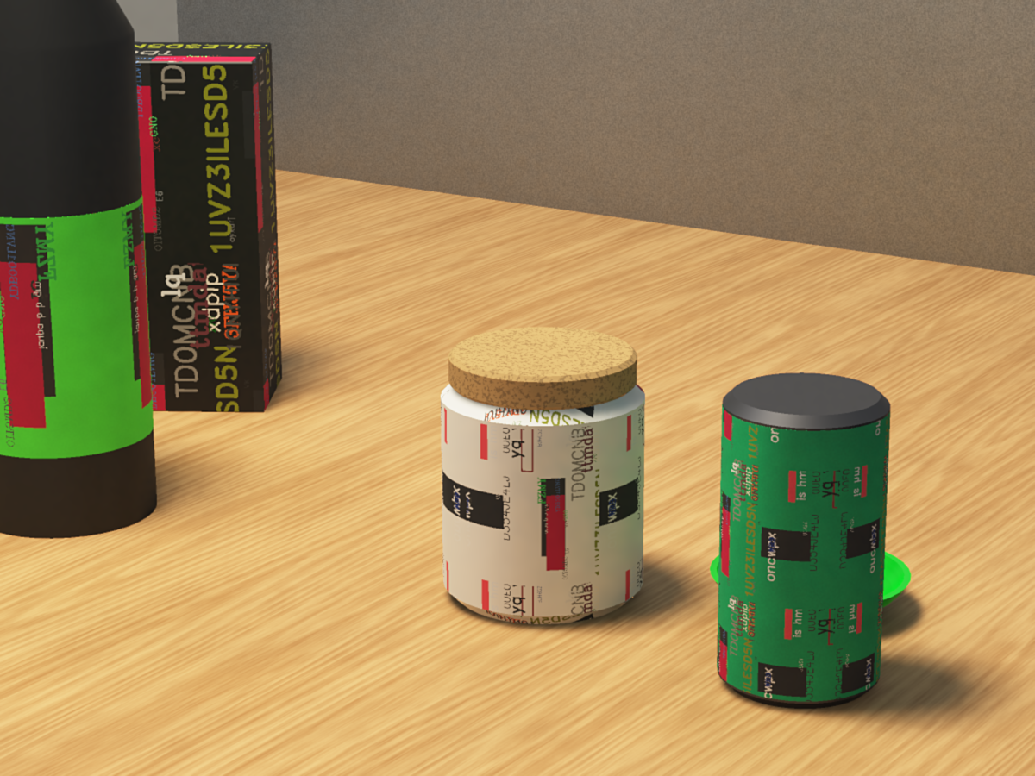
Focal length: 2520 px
A string stretched from the spot at <186, 50> to the jar at <542, 474> would measure 0.4 m.
The camera sees the jar at <542, 474> at a depth of 1.1 m.
As for the can at <802, 539> and the box at <210, 224>, the farther away is the box.
